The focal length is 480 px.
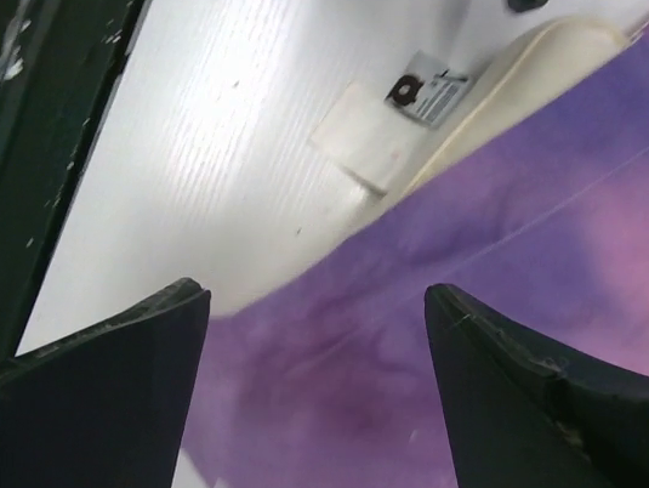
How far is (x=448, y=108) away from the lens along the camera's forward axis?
28.6cm

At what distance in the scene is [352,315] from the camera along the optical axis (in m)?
0.29

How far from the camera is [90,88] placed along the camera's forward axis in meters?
0.30

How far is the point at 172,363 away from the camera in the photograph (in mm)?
117

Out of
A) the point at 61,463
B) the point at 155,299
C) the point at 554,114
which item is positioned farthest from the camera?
the point at 554,114

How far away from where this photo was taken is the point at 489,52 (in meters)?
0.30

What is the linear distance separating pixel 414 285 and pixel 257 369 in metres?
0.11

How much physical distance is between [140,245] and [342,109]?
159mm

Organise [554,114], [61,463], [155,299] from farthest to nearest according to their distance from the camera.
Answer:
[554,114]
[155,299]
[61,463]

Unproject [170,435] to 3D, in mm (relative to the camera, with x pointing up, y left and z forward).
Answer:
(-47, 38, 118)

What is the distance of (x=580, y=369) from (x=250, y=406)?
9.80 inches

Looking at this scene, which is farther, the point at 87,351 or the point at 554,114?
the point at 554,114

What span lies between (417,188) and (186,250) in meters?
0.15

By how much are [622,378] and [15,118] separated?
0.35m

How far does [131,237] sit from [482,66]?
0.830 ft

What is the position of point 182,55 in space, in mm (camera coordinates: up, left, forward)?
(120, 91, 300)

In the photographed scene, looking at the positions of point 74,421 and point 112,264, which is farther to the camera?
point 112,264

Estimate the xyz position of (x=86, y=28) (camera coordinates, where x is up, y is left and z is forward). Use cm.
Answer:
(13.6, 15.1, 29.5)

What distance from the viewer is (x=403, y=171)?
300 millimetres

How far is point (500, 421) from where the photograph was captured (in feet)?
0.30

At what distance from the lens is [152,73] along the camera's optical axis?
0.30 meters

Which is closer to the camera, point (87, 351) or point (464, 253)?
point (87, 351)

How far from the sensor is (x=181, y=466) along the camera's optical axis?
0.33m
